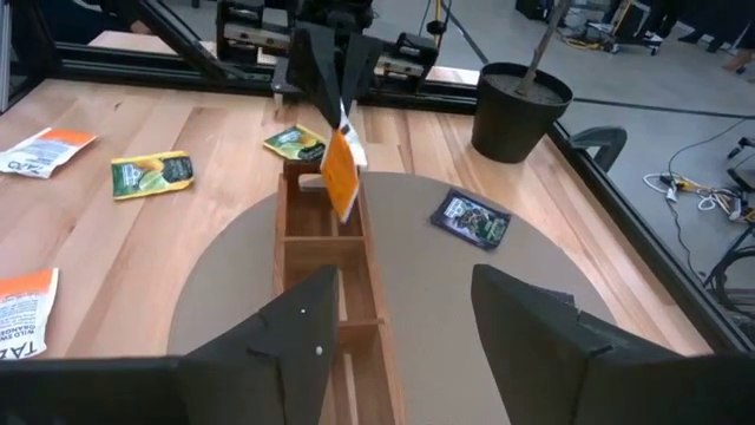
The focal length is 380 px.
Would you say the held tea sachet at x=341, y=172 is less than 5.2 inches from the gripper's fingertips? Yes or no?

No

